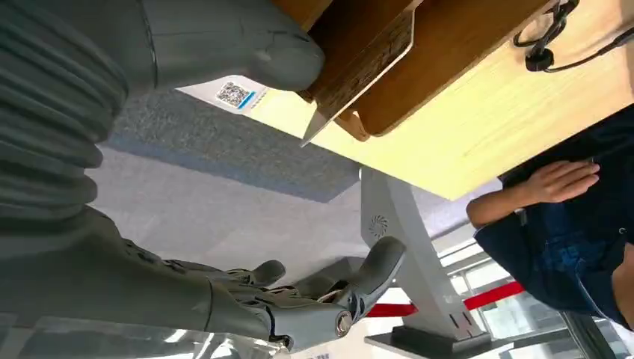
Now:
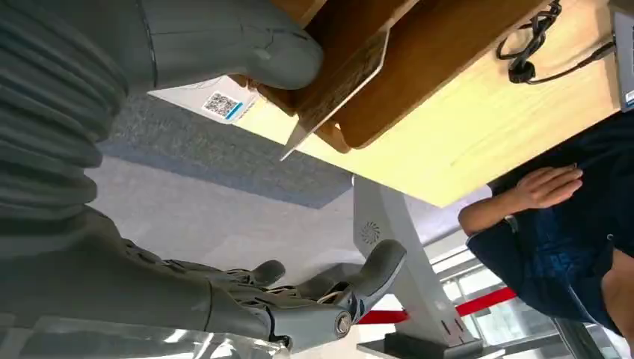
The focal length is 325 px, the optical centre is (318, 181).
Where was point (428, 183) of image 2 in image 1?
[439, 175]
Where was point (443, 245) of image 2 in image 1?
[451, 239]
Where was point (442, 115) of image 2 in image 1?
[456, 105]
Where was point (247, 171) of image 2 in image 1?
[254, 165]
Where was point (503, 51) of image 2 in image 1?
[521, 39]
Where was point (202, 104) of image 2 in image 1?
[215, 93]
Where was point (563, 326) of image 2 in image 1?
[571, 320]
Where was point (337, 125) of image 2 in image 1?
[355, 112]
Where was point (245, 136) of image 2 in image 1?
[252, 129]
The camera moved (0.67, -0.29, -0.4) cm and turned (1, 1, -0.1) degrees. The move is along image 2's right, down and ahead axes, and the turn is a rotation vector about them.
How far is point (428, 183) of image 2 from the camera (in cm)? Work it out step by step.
Match in image 1: (439, 175)
Lens distortion: small
With the camera's turn undone = (439, 175) rotated by (-1, -1, 0.1) degrees = (433, 181)
Parallax in x = 433 - 428 = 5 px, too small to triangulate
Depth by eye: about 52.6 cm
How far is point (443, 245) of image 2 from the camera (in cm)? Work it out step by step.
Match in image 1: (451, 239)
Lens distortion: small
With the camera's turn undone = (451, 239) rotated by (-1, -1, 0.1) degrees = (445, 245)
Parallax in x = 445 - 443 = 2 px, too small to triangulate
Depth by eye: about 308.7 cm
